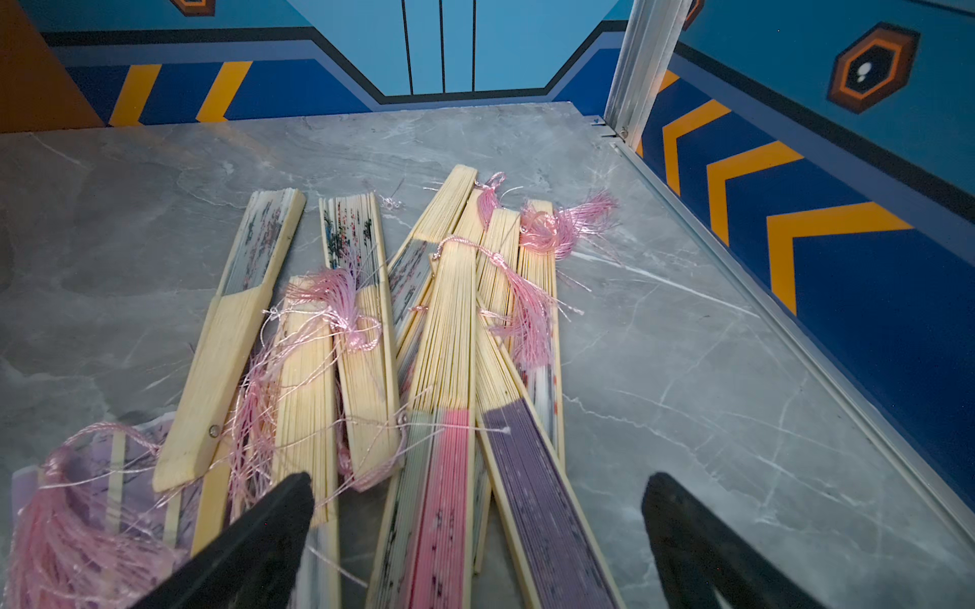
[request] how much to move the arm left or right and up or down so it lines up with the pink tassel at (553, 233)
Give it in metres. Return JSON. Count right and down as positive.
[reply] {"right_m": 0.052, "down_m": -0.018}
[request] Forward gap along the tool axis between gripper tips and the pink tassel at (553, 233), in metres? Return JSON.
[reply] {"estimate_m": 0.178}
